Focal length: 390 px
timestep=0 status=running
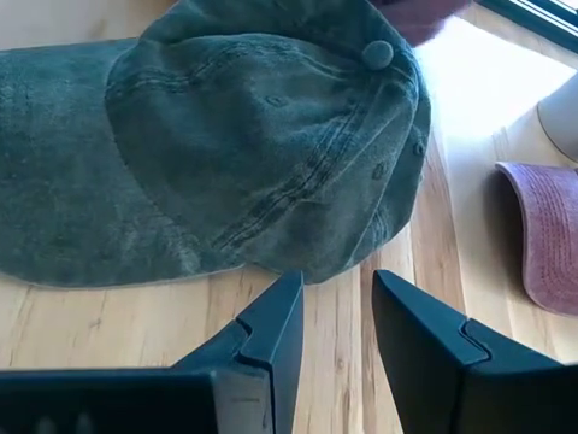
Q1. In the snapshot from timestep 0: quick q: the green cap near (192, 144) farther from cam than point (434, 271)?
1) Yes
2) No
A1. 2

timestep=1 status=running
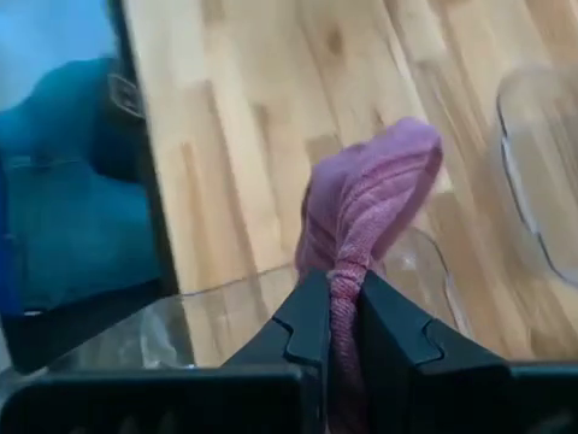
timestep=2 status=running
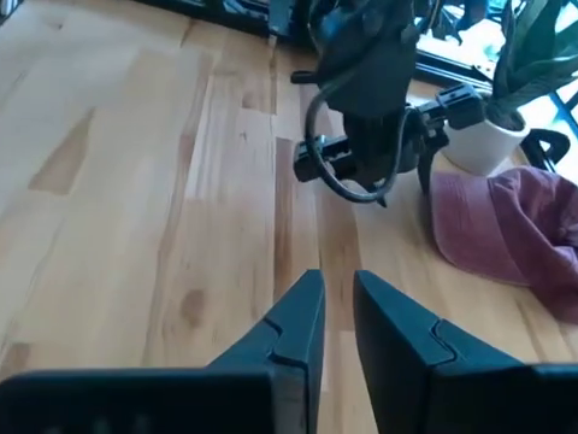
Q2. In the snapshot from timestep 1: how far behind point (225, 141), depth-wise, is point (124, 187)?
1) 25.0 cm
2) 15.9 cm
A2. 1

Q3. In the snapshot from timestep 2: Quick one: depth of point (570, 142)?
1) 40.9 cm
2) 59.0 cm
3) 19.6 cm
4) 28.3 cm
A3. 2

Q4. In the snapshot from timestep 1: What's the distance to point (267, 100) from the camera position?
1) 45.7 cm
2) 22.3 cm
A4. 1

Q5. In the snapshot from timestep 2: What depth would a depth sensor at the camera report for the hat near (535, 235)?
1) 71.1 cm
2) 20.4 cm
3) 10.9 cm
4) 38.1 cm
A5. 4

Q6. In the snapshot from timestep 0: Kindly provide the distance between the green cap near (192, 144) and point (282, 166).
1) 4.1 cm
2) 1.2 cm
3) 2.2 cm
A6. 1

